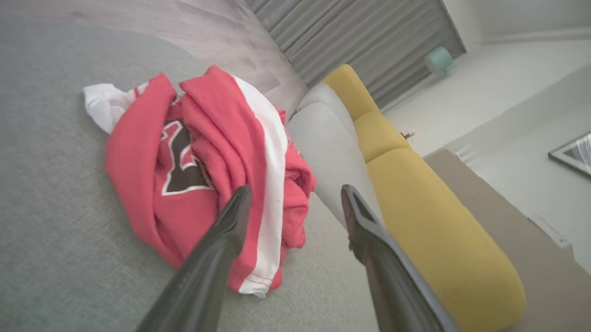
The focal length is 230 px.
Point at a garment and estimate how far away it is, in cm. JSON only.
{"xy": [195, 146], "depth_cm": 16.3}
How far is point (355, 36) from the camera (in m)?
3.163
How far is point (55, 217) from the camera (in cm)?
12.8
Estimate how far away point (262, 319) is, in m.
0.199
